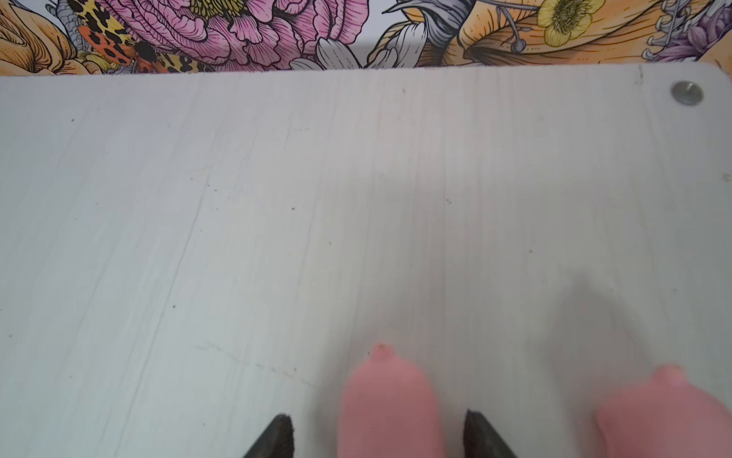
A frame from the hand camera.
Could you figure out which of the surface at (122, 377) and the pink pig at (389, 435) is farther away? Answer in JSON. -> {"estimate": "surface at (122, 377)"}
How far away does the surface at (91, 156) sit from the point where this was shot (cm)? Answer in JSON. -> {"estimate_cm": 17.3}
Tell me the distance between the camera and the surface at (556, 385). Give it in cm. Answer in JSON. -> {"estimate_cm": 9.6}
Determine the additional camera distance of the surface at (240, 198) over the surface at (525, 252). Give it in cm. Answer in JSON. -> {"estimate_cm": 3.0}
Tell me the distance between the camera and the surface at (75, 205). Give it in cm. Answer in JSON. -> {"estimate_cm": 16.0}
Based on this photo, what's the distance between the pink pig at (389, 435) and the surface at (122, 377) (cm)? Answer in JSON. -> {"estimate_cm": 10.8}
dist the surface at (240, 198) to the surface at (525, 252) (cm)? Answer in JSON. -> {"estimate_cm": 12.5}
